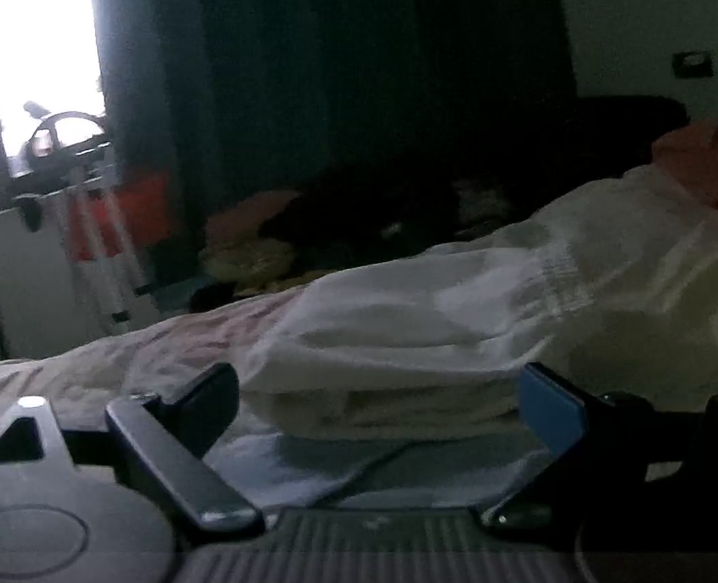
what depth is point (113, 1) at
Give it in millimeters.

1413mm

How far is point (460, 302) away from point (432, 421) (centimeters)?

11.9cm

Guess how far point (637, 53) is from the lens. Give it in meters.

1.440m

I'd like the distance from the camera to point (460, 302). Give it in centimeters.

48.3cm

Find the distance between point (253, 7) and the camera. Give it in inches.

59.6in

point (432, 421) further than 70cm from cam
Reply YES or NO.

NO

